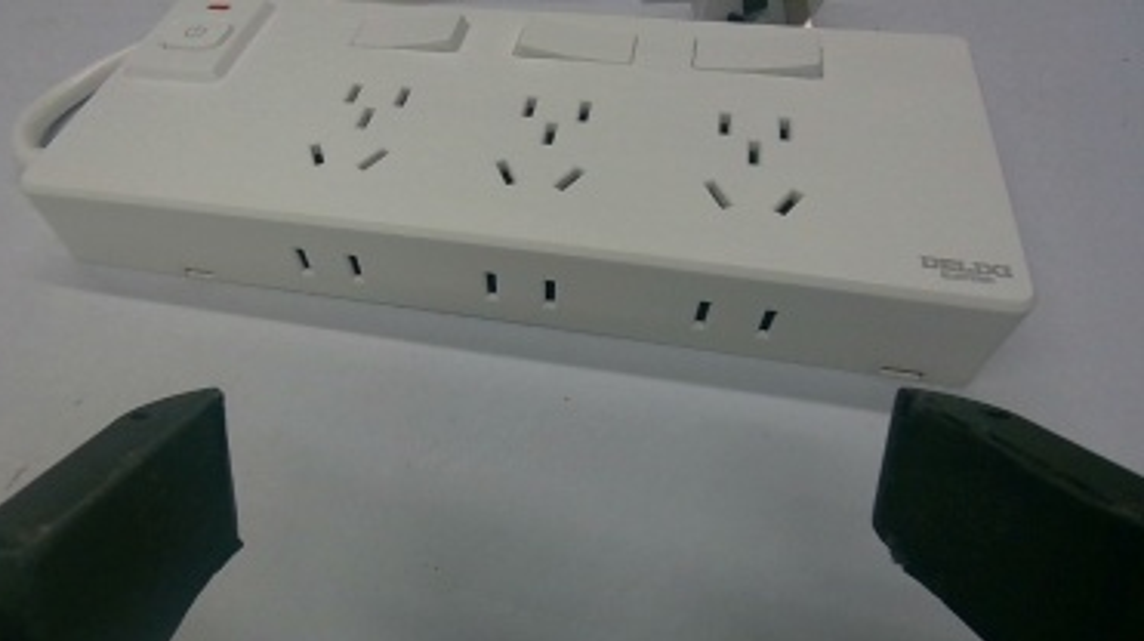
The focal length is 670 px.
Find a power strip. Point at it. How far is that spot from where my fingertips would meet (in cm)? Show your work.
Where the fingertips would meet: pixel (542, 408), depth ≈ 11.2 cm
Power strip: pixel (704, 186), depth ≈ 13.6 cm
Forward = object depth - fingertip depth = 13.6 - 11.2 = 2.4 cm
Right of the fingertips ≈ 3.5 cm
Down from the fingertips ≈ -4.4 cm
Straight-line distance = √(forward² + right² + down²) = √(2.4² + 3.5² + (-4.4)²) = 6.1 cm
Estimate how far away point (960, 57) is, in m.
0.155
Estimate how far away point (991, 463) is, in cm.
7.2
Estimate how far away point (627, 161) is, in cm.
14.2
